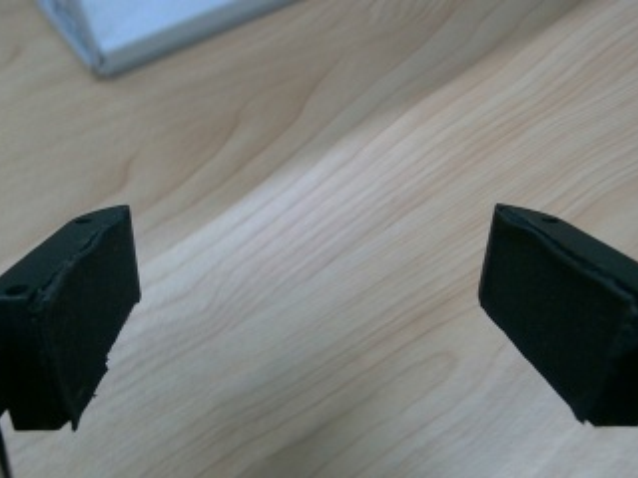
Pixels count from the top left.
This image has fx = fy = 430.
[request] When you look at this picture and think about how far things are from the camera, which would you say is nearer, the spot at pixel 363,271 or the spot at pixel 497,285?
[reply] The spot at pixel 497,285
[request] Range to the spot at pixel 194,70?
[reply] 20.8cm
[request] Give an estimate of the distance between the spot at pixel 497,285 and the spot at pixel 188,271.
[reply] 10.3cm
[request] Tell me the distance between the camera and the spot at pixel 304,30.
[reply] 23.0cm
[request] How far does the camera sit from the spot at pixel 517,455?
[reply] 13.5cm
[request] Find the distance between the spot at pixel 495,327 and the camera.
[reply] 15.5cm
[request] At what distance from the camera does the spot at pixel 188,271 appear?
[reply] 15.5cm
